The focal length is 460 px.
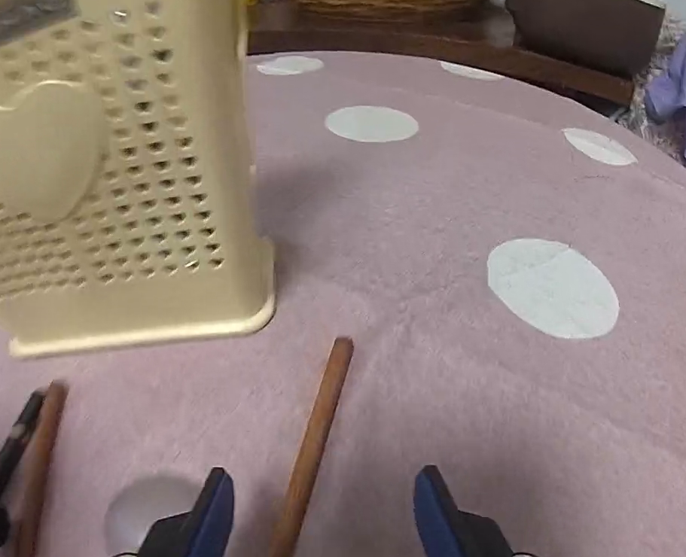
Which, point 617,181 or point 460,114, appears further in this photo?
point 460,114

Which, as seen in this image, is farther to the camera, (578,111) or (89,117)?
(578,111)

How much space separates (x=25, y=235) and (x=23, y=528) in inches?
4.35

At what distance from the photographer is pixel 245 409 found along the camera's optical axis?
0.17 meters

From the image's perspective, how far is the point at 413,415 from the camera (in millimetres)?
161

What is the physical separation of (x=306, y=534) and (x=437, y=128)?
30.0 cm

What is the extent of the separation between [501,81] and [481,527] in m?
0.46

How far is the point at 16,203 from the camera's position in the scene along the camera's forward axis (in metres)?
0.13

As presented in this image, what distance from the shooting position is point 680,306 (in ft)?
0.67

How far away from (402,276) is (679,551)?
0.17 metres

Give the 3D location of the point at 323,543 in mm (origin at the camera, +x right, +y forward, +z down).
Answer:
(-6, 127, 82)

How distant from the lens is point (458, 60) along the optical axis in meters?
0.59

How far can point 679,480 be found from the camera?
0.439ft

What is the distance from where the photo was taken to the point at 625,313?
0.651 feet

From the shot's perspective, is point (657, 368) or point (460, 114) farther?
point (460, 114)

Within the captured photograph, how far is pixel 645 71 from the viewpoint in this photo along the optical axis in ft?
1.73

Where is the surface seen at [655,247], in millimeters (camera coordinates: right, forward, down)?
(191, 238, -28)

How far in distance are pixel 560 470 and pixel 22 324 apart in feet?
0.77

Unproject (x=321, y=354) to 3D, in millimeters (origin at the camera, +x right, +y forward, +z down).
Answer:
(-8, 183, 30)

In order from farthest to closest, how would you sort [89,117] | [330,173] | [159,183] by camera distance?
[330,173] → [159,183] → [89,117]

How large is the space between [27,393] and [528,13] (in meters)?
0.67

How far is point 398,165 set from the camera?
294 millimetres

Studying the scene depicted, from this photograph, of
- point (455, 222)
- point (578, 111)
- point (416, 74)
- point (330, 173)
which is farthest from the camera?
point (416, 74)
